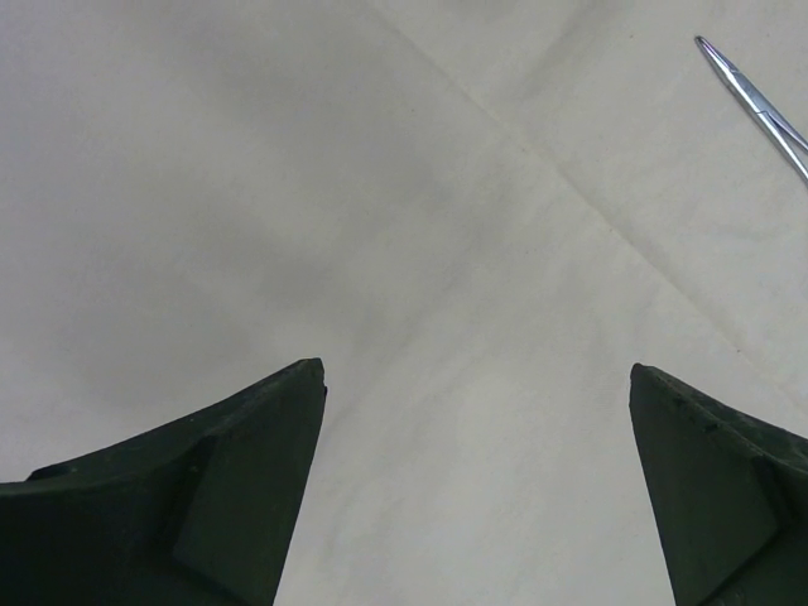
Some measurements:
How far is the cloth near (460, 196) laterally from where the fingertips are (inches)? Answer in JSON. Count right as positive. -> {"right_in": -0.3}
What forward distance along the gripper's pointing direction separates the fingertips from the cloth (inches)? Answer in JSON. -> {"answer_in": 4.4}
